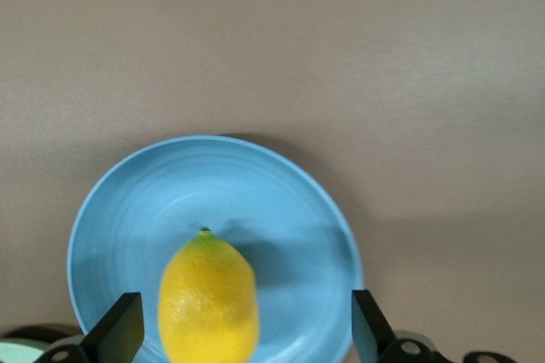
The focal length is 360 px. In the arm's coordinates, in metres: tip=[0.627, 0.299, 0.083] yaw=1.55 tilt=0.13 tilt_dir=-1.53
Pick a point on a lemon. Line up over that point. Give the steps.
Lemon: pixel (210, 305)
Going straight down, the gripper lands at: (270, 238)
Offset right in the picture ≈ -0.026 m
Offset up in the picture ≈ -0.020 m
Picture right, in the arm's axes = (cos(yaw), sin(yaw)) = (cos(1.55), sin(1.55)) = (0.021, 1.000)
Picture up, in the arm's axes = (-sin(yaw), cos(yaw)) = (-1.000, 0.021)
Move = offset right × picture right + offset up × picture up = -0.026 × (0.021, 1.000) + (-0.020) × (-1.000, 0.021) = (0.019, -0.026) m
New position = tip + move = (0.627, 0.299) + (0.019, -0.026) = (0.646, 0.273) m
Distance to move = √(0.019² + (-0.026)²) = 0.032 m
Lined up to begin with (within 0.02 m)? 0.032 ≥ 0.02, so no
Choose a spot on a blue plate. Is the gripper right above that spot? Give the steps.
Blue plate: pixel (278, 211)
Going straight down, the gripper lands at: (270, 238)
Offset right in the picture ≈ 0.007 m
Offset up in the picture ≈ 0.020 m
Picture right, in the arm's axes = (cos(yaw), sin(yaw)) = (cos(1.55), sin(1.55)) = (0.021, 1.000)
Picture up, in the arm's axes = (-sin(yaw), cos(yaw)) = (-1.000, 0.021)
Move = offset right × picture right + offset up × picture up = 0.007 × (0.021, 1.000) + 0.020 × (-1.000, 0.021) = (-0.020, 0.007) m
New position = tip + move = (0.627, 0.299) + (-0.020, 0.007) = (0.607, 0.306) m
Distance to move = √((-0.020)² + 0.007²) = 0.021 m
Lined up (within 0.02 m)? 0.021 ≥ 0.02, so no
